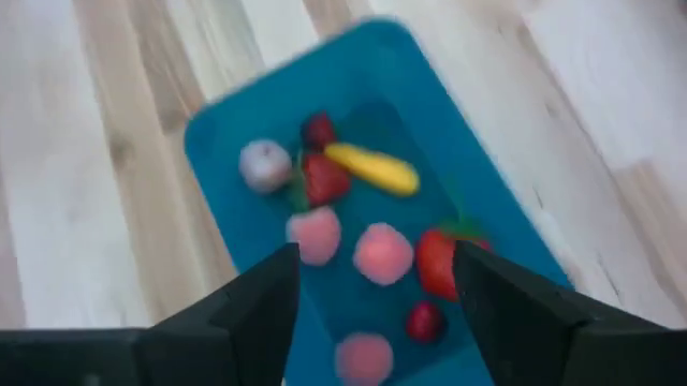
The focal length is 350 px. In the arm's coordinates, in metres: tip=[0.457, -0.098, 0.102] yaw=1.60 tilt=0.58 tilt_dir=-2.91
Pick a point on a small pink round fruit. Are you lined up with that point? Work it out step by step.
Small pink round fruit: at (363, 350)
Spot straight below the gripper: (383, 260)
Error right in the image ≈ -0.011 m
Error up in the image ≈ -0.048 m
Image right, in the arm's axes = (cos(yaw), sin(yaw)) = (cos(1.60), sin(1.60)) = (-0.029, 1.000)
Image up, in the arm's axes = (-sin(yaw), cos(yaw)) = (-1.000, -0.029)
Move = error right × image right + error up × image up = -0.011 × (-0.029, 1.000) + (-0.048) × (-1.000, -0.029) = (0.048, -0.010) m
Target = tip + move = (0.457, -0.098) + (0.048, -0.010) = (0.505, -0.108) m
Length of the move = √(0.048² + (-0.010)²) = 0.049 m
Lined up (within 0.02 m)? 0.049 ≥ 0.02, so no
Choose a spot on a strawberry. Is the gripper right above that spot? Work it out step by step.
Strawberry: at (318, 134)
Spot straight below the gripper: (383, 260)
Error right in the image ≈ -0.039 m
Error up in the image ≈ 0.077 m
Image right, in the arm's axes = (cos(yaw), sin(yaw)) = (cos(1.60), sin(1.60)) = (-0.029, 1.000)
Image up, in the arm's axes = (-sin(yaw), cos(yaw)) = (-1.000, -0.029)
Move = error right × image right + error up × image up = -0.039 × (-0.029, 1.000) + 0.077 × (-1.000, -0.029) = (-0.076, -0.041) m
Target = tip + move = (0.457, -0.098) + (-0.076, -0.041) = (0.381, -0.139) m
Length of the move = √((-0.076)² + (-0.041)²) = 0.086 m
Lined up (within 0.02 m)? 0.086 ≥ 0.02, so no
